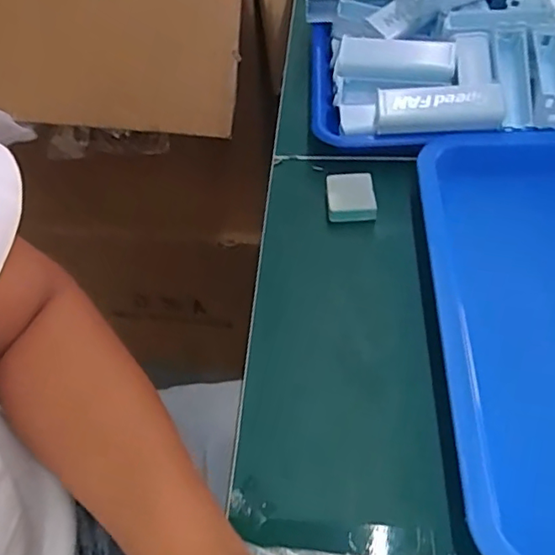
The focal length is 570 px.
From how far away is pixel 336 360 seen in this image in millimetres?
399

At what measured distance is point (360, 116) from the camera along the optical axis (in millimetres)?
509

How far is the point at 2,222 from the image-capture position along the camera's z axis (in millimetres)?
322

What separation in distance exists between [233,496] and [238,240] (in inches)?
23.21

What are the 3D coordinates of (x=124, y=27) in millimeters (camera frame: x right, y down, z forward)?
(-149, -244, 554)

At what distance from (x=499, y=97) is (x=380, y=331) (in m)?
0.22

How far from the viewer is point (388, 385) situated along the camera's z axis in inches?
15.02

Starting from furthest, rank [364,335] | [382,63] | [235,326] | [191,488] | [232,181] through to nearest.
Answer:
[235,326] > [232,181] > [382,63] > [364,335] > [191,488]

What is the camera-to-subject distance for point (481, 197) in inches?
18.67

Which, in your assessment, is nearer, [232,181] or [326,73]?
[326,73]

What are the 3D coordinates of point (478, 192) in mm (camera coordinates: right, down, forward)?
(168, -71, 473)

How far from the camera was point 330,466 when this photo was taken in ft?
1.14

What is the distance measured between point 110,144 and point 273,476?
1.354ft

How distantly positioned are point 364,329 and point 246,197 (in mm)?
436

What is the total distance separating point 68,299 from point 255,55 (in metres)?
0.40

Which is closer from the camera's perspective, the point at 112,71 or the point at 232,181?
the point at 112,71

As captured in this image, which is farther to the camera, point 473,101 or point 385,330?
point 473,101

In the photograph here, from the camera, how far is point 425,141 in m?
0.48

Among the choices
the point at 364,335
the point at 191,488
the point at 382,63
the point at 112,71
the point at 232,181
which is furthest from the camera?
the point at 232,181

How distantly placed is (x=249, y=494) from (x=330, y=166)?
29.1 cm

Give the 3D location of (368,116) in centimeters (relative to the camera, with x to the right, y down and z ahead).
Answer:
(8.1, -14.3, 50.3)

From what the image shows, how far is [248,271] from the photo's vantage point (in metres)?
0.94

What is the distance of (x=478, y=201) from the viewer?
47.6cm
